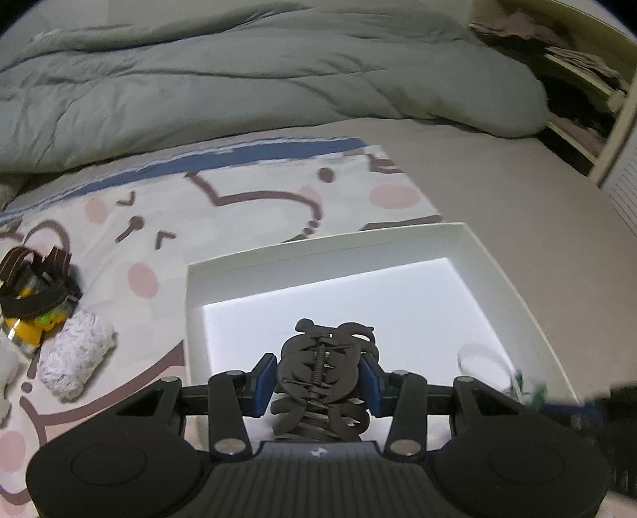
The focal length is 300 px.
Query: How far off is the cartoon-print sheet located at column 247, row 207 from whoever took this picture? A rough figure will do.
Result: Its depth is about 325 mm.
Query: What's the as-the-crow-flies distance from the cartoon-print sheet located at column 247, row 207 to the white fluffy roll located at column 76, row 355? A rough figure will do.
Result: Roughly 237 mm.
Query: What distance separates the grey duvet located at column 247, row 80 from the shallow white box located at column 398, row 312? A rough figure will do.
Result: About 484 mm.
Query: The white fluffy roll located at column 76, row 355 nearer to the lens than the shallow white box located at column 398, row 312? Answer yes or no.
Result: Yes
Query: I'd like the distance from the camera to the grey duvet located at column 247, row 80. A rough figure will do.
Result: Around 435 mm.
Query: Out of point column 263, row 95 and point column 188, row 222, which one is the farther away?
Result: I'd go with point column 263, row 95.
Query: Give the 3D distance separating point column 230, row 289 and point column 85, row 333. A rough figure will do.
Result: Around 132 mm.
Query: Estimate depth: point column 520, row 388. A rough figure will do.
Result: It's 218 mm away.
